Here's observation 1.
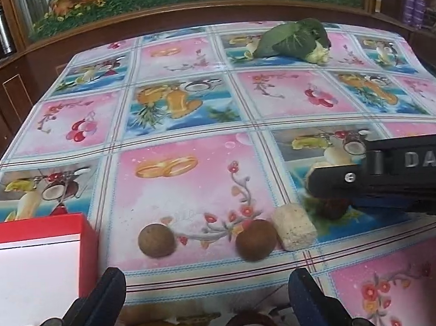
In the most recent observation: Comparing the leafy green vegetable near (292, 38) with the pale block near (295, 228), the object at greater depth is the leafy green vegetable.
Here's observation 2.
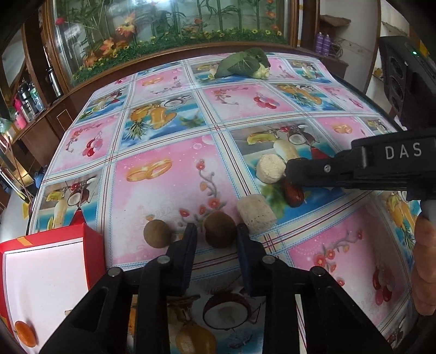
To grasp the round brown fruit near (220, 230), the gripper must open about 2.2 cm.
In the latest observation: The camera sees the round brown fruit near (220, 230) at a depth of 11.1 cm.
